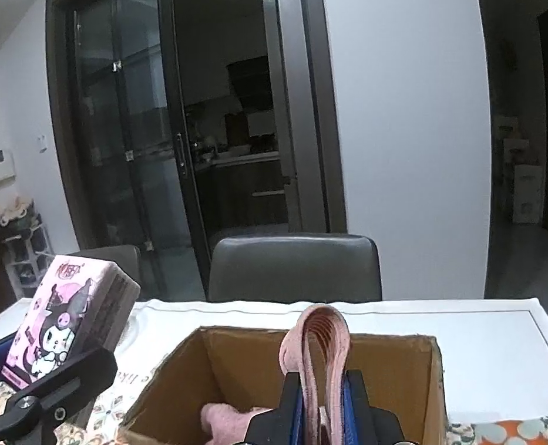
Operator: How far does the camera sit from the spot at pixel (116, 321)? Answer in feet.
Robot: 0.5 feet
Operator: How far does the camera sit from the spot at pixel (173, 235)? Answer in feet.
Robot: 6.1 feet
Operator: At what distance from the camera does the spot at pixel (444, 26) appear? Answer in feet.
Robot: 3.6 feet
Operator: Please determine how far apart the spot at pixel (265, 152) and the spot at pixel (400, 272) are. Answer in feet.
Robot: 7.6 feet
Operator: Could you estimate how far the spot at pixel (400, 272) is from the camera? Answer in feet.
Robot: 4.7 feet
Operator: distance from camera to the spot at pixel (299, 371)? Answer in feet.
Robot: 0.4 feet
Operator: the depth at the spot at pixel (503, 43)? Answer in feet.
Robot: 9.2 feet
